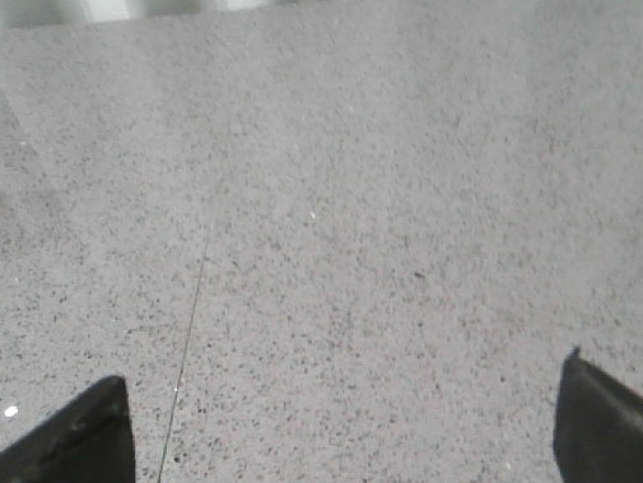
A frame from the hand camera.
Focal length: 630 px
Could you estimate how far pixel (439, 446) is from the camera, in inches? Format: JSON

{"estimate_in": 10.6}

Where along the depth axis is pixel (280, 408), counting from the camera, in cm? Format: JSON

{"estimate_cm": 29.1}

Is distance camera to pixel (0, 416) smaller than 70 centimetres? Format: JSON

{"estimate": true}

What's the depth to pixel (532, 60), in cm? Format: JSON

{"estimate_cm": 49.3}

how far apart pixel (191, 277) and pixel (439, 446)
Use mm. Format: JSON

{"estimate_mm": 167}

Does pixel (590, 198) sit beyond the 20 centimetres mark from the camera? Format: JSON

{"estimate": true}

